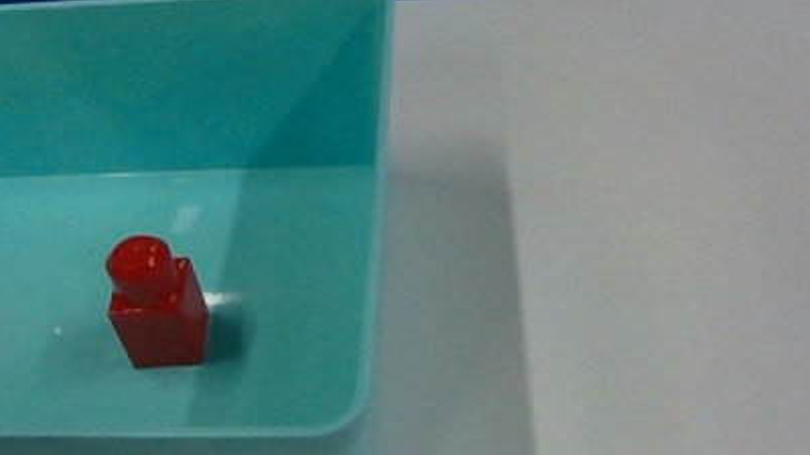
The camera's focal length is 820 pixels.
- Nudging the red block at <155, 307> so it sits further from the image's vertical centre line means moving it which way, left or right?
= left
- Would a small pan to the left move the red block at <155, 307> closer to the edge of the picture?
= no
